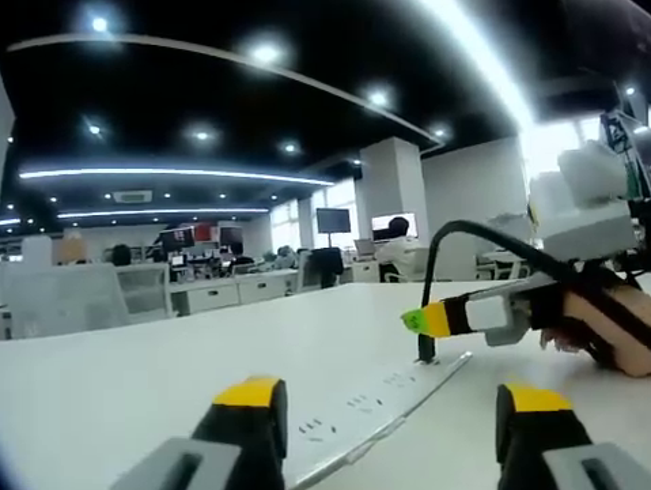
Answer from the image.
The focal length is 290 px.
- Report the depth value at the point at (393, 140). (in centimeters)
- Looks like 407 cm.
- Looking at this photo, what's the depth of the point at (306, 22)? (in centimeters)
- 201 cm, roughly.
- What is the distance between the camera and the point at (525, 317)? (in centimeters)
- It's 14 cm away.
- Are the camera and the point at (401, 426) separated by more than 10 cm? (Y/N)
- Y
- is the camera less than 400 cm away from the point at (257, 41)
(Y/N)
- Y
